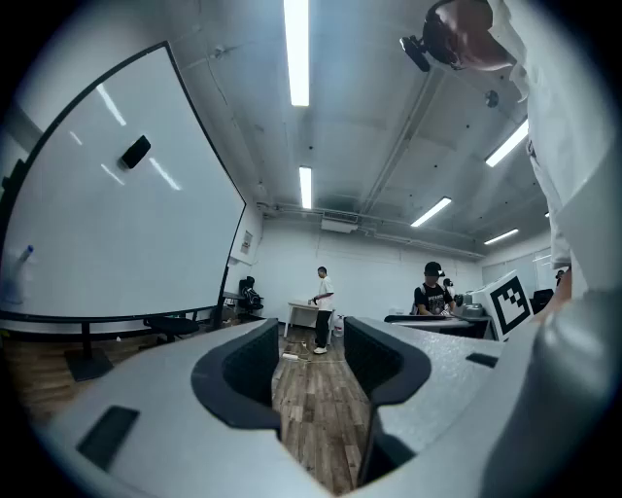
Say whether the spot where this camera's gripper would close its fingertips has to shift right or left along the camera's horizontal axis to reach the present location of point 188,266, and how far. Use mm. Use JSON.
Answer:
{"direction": "left", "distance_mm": 714}

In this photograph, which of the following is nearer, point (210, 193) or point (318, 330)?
point (210, 193)

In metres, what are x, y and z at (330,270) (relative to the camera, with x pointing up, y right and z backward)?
(-0.688, 0.544, -4.441)

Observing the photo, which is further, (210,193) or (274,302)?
(274,302)

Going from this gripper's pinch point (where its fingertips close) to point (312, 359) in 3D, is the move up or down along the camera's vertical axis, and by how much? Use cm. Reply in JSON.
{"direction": "down", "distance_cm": 183.8}

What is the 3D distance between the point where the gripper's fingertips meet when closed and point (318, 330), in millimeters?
3002

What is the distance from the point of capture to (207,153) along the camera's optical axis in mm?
641

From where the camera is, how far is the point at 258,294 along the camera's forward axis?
13.161ft

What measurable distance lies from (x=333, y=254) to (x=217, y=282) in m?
3.847

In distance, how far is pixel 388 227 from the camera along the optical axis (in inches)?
184.16

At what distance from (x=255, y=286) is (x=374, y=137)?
4763mm

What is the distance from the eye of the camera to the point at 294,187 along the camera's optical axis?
3.625m

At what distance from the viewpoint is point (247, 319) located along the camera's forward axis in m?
3.648

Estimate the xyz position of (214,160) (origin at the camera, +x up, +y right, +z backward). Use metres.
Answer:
(0.536, -0.604, -0.718)

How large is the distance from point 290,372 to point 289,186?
3856 mm

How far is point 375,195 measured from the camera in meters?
3.468

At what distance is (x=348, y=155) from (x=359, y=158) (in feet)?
0.743

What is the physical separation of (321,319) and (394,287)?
9.641 feet

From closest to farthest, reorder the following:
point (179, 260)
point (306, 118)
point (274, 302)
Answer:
1. point (179, 260)
2. point (306, 118)
3. point (274, 302)

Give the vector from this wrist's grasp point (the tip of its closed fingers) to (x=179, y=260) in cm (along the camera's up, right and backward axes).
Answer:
(-0.8, -70.5, -49.6)

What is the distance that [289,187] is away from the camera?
364.1 cm

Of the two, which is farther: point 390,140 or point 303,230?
point 303,230

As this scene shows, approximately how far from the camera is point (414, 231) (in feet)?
15.282

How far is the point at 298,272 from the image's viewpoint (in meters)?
4.413

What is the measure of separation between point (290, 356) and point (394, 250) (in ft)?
14.433

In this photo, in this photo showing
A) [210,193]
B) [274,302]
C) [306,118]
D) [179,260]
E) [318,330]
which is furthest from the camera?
[274,302]

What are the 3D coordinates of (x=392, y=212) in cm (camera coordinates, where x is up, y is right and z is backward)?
(116.1, 254.1, -432.2)
